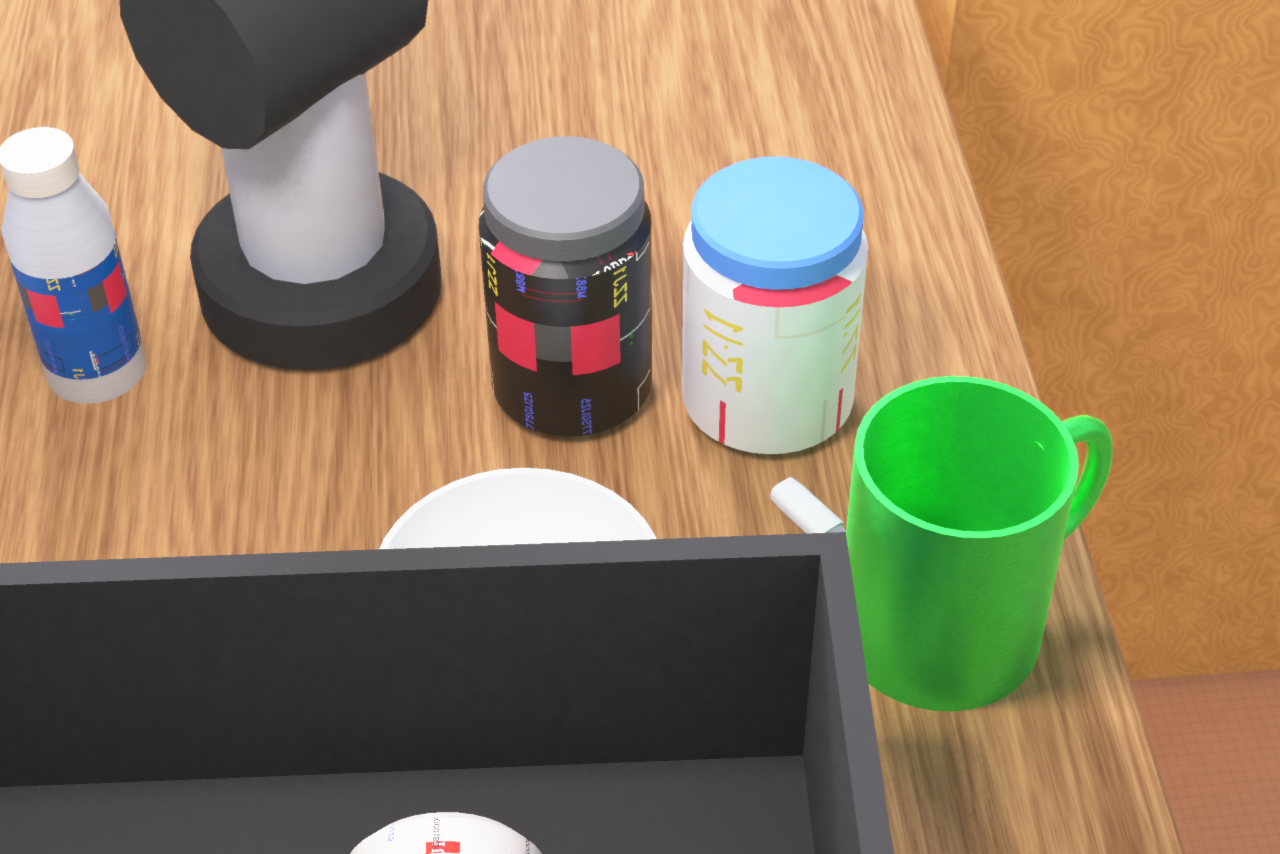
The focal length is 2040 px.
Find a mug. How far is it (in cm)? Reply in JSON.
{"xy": [957, 585], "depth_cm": 73.3}
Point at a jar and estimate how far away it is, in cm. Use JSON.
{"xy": [772, 304], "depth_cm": 81.4}
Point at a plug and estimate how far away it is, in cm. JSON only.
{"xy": [805, 508], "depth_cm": 84.8}
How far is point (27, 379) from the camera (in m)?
0.919
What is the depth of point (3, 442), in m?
0.892
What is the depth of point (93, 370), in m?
0.894
